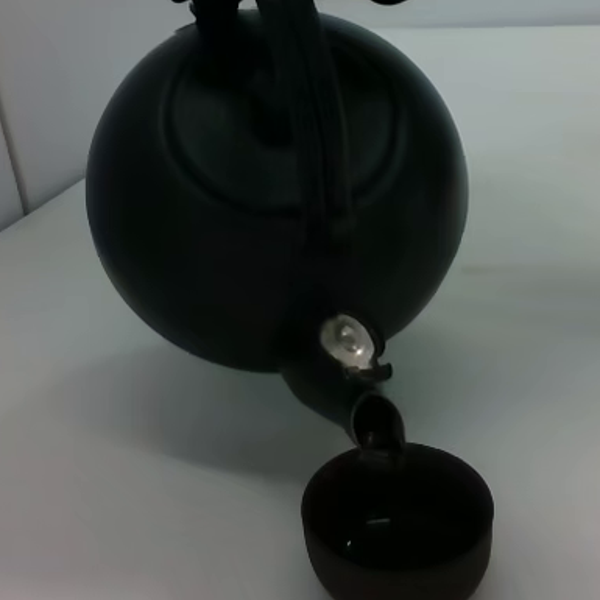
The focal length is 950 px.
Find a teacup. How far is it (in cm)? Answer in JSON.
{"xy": [396, 527], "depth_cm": 28.1}
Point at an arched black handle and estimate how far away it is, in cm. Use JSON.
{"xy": [278, 7], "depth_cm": 23.2}
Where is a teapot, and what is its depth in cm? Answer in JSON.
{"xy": [271, 209], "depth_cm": 26.5}
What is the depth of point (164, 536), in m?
0.296
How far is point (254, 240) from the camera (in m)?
0.266
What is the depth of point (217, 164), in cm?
27.2
